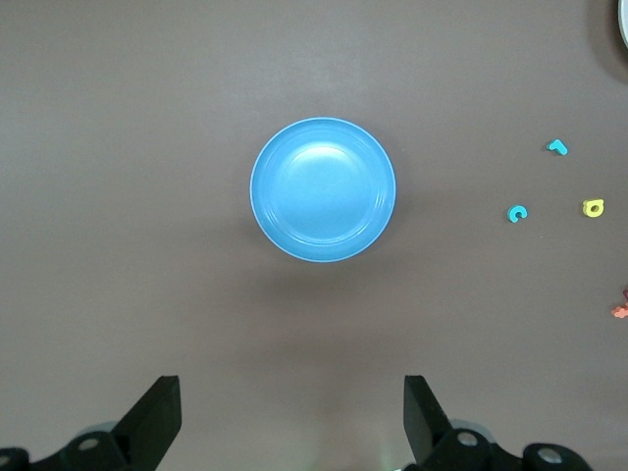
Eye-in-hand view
In the wrist camera, up or down from the end effector centerline, how far is the blue plate at (323, 189)?

3.9 inches up

Which way must you shift to be aligned with the blue plate at (323, 189): left or right?

right

From this vantage point, how far off is the blue plate at (323, 189)?

about 21.0 inches

